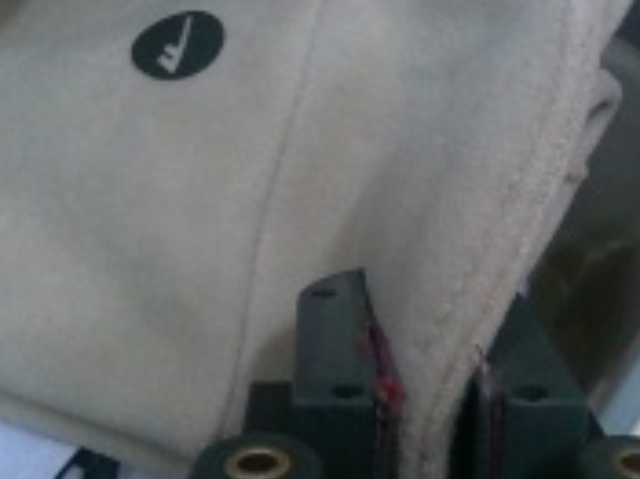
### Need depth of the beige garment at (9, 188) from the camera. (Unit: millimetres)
It's about 131 mm away.

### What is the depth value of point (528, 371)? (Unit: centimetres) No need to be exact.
8 cm from the camera.

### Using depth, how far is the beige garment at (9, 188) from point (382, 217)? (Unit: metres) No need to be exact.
About 0.06 m.

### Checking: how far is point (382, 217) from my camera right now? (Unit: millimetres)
Point (382, 217) sits about 106 mm away.

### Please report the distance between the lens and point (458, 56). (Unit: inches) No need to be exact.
4 in, roughly.

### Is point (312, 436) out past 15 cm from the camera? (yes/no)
no

